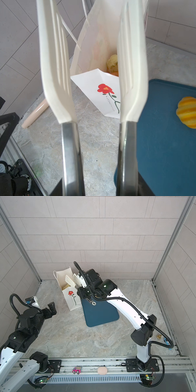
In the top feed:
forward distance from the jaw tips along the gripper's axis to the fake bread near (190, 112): 206 millimeters
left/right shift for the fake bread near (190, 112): right: 262 millimeters
